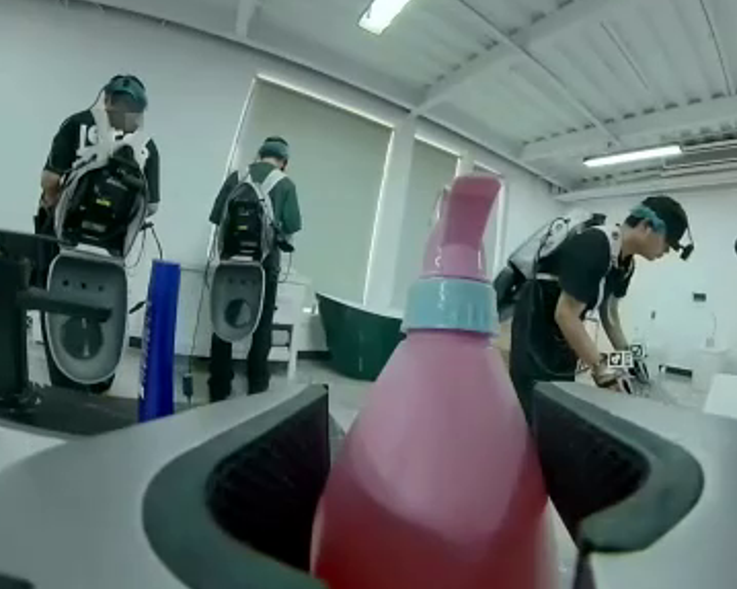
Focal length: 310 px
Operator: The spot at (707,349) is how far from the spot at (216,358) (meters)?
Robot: 4.913
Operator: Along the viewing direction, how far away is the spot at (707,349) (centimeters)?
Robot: 237.5
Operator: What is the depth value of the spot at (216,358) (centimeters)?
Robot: 204.4
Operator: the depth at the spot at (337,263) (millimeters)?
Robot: 3472
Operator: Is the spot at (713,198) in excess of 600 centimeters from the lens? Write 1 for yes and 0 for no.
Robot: 0
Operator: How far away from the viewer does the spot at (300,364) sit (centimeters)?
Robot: 303.7
